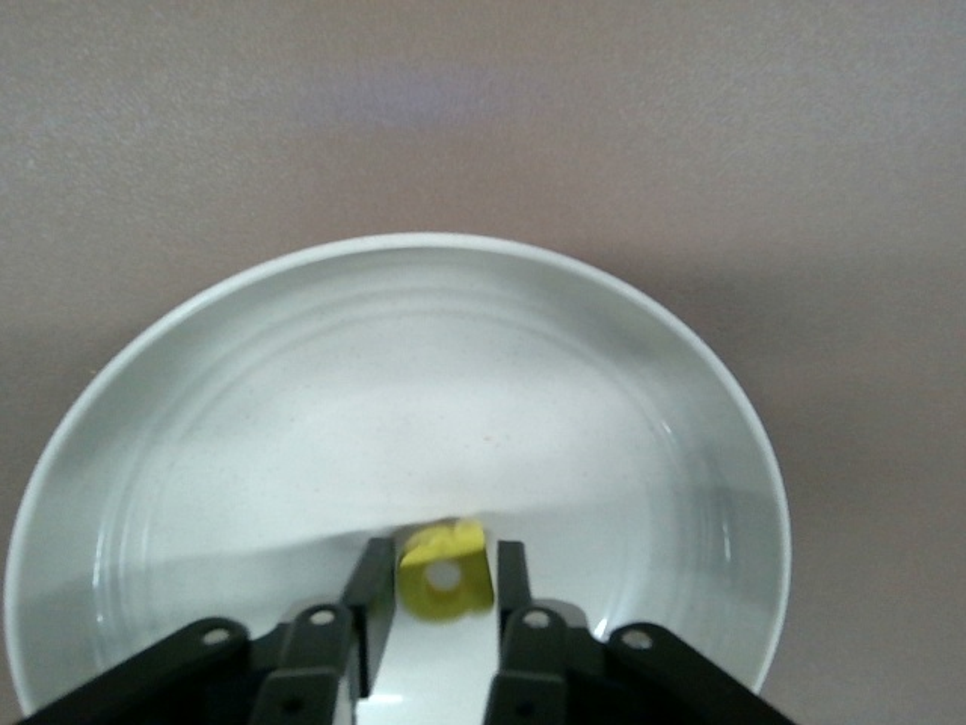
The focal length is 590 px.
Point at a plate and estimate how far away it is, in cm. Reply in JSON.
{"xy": [356, 388], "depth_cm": 15.5}
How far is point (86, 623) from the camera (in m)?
0.149
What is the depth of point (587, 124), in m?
0.154
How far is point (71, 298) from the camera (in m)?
0.147
